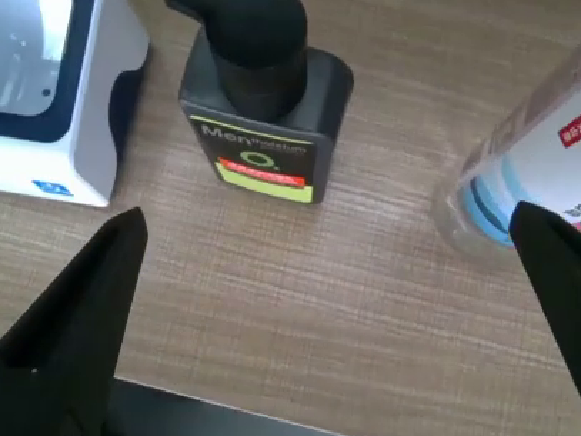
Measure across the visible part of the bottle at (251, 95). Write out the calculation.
Real span: about 6.4 cm
Edges: (180, 95), (349, 95)
Apparent span = 349 - 180 = 169 px
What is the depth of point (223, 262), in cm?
26.4
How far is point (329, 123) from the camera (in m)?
0.176
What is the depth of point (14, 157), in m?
0.219
